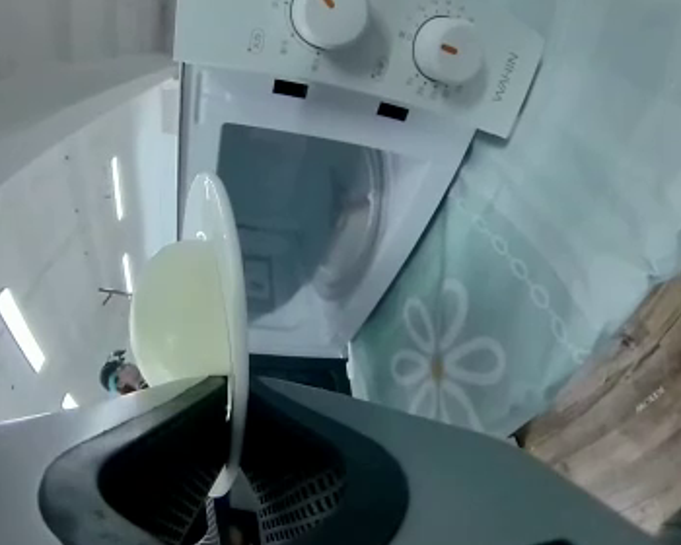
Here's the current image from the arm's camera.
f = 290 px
Euclidean the white microwave at (341, 43)–pixel (502, 193) (cm)	17.3
the white microwave at (341, 43) depth value (cm)	12.6
camera range to pixel (504, 326) (cm)	22.8
pixel (325, 133) depth (cm)	20.4
spatial distance pixel (316, 359) to pixel (57, 285) (cm)	431.1
pixel (316, 359) z distance from camera (cm)	40.8
real distance pixel (376, 53) to pixel (230, 49) (cm)	8.4
